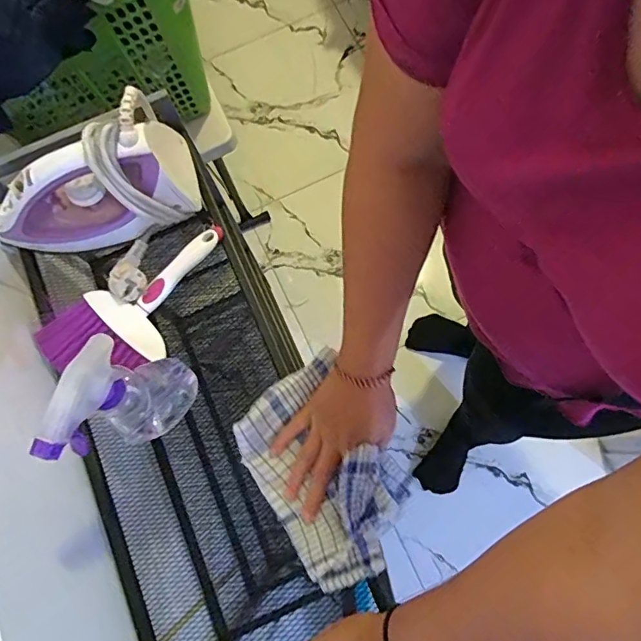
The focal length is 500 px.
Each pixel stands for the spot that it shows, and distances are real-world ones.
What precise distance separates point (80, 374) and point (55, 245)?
0.263 m

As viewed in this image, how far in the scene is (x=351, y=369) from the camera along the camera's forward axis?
0.486 metres

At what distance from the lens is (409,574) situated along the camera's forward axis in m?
1.071

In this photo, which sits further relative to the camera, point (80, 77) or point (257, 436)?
point (80, 77)

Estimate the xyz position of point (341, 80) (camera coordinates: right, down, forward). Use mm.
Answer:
(58, -670, 1388)

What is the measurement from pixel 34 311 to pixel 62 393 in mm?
268

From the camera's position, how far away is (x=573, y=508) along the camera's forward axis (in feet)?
0.907

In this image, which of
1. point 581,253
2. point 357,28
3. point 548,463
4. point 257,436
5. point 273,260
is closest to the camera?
point 581,253

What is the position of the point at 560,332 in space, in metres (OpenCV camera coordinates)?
(0.173, 0.009, 0.358)

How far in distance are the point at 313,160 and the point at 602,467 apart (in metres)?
1.002

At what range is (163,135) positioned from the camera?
0.548 metres

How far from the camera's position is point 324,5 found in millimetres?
1448

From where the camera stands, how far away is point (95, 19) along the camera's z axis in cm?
62.6

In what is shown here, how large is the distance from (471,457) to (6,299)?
0.968 metres

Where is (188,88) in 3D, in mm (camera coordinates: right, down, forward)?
(-225, -395, 848)

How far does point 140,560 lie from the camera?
2.170 feet

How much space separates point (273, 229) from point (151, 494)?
779mm

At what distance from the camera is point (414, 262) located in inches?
17.16

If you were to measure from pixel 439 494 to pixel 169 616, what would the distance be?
664 millimetres

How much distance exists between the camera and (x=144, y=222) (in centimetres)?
55.2

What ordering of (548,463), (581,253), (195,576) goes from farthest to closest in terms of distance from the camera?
(548,463) → (195,576) → (581,253)

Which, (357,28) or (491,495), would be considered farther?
(357,28)

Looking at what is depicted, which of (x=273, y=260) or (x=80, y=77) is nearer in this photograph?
(x=80, y=77)
